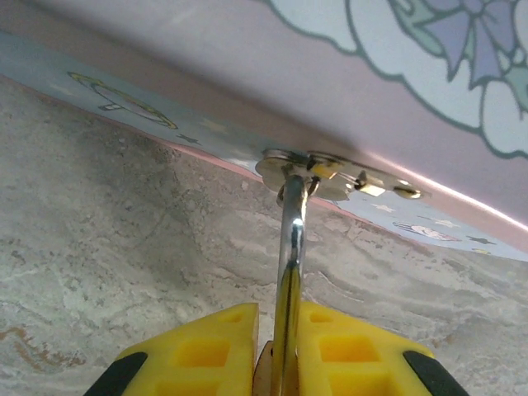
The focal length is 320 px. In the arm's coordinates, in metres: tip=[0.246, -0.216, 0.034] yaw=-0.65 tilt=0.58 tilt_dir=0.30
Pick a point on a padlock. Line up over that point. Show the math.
Padlock: pixel (290, 239)
Going straight down, the gripper lands at: (250, 299)
Error right in the image ≈ -0.009 m (measured parallel to the ground, though from here the point appears right of the landing spot)
Error up in the image ≈ 0.026 m
Image right, in the arm's axes = (cos(yaw), sin(yaw)) = (cos(-0.65), sin(-0.65)) = (0.796, -0.605)
Image up, in the arm's axes = (-sin(yaw), cos(yaw)) = (0.605, 0.796)
Move = error right · image right + error up · image up = -0.009 · (0.796, -0.605) + 0.026 · (0.605, 0.796) = (0.009, 0.026) m
Target = tip + move = (0.246, -0.216) + (0.009, 0.026) = (0.255, -0.190) m
Distance to move = √(0.009² + 0.026²) = 0.028 m
Already lined up (within 0.02 m)? 0.028 ≥ 0.02, so no
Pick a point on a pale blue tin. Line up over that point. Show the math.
Pale blue tin: pixel (248, 49)
Going straight down, the gripper lands at: (250, 299)
Error right in the image ≈ -0.022 m
Error up in the image ≈ 0.051 m
Image right, in the arm's axes = (cos(yaw), sin(yaw)) = (cos(-0.65), sin(-0.65)) = (0.796, -0.605)
Image up, in the arm's axes = (-sin(yaw), cos(yaw)) = (0.605, 0.796)
Move = error right · image right + error up · image up = -0.022 · (0.796, -0.605) + 0.051 · (0.605, 0.796) = (0.013, 0.054) m
Target = tip + move = (0.246, -0.216) + (0.013, 0.054) = (0.259, -0.162) m
Distance to move = √(0.013² + 0.054²) = 0.056 m
Already lined up (within 0.02 m)? 0.056 ≥ 0.02, so no
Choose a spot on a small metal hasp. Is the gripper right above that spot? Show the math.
Small metal hasp: pixel (330, 175)
Going straight down, the gripper lands at: (250, 299)
Error right in the image ≈ -0.003 m
Error up in the image ≈ 0.038 m
Image right, in the arm's axes = (cos(yaw), sin(yaw)) = (cos(-0.65), sin(-0.65)) = (0.796, -0.605)
Image up, in the arm's axes = (-sin(yaw), cos(yaw)) = (0.605, 0.796)
Move = error right · image right + error up · image up = -0.003 · (0.796, -0.605) + 0.038 · (0.605, 0.796) = (0.021, 0.032) m
Target = tip + move = (0.246, -0.216) + (0.021, 0.032) = (0.267, -0.184) m
Distance to move = √(0.021² + 0.032²) = 0.038 m
Lined up (within 0.02 m)? 0.038 ≥ 0.02, so no
